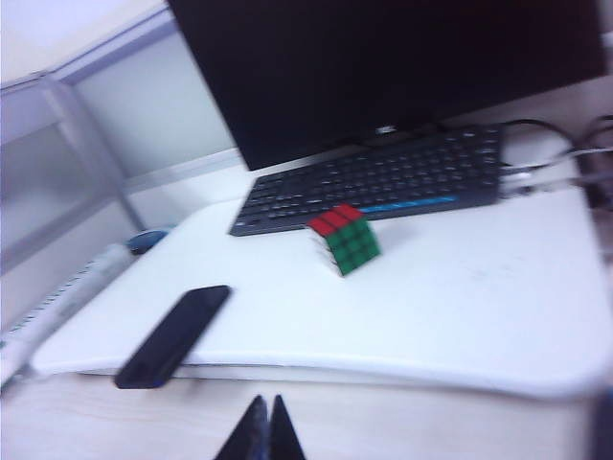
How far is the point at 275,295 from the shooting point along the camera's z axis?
0.529m

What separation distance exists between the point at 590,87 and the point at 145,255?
0.773 metres

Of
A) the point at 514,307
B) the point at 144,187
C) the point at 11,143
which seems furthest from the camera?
the point at 144,187

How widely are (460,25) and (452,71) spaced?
54 millimetres

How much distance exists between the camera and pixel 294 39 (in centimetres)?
61.8

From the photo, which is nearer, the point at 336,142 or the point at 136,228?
the point at 336,142

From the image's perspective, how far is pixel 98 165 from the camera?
100.3 centimetres

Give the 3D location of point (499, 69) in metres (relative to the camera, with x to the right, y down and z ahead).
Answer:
(0.231, -0.196, 0.539)

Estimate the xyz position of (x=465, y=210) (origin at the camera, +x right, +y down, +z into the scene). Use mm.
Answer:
(185, -22, 525)

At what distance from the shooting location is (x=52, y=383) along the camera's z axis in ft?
2.196

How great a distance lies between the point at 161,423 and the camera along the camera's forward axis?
0.499 metres

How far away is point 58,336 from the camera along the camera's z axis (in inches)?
26.17

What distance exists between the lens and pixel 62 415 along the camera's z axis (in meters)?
0.588

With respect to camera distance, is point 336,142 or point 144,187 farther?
point 144,187

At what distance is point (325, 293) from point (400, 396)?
0.137 m

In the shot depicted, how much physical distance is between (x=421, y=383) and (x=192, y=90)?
2.292 feet

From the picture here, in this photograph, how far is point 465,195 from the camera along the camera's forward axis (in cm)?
52.1
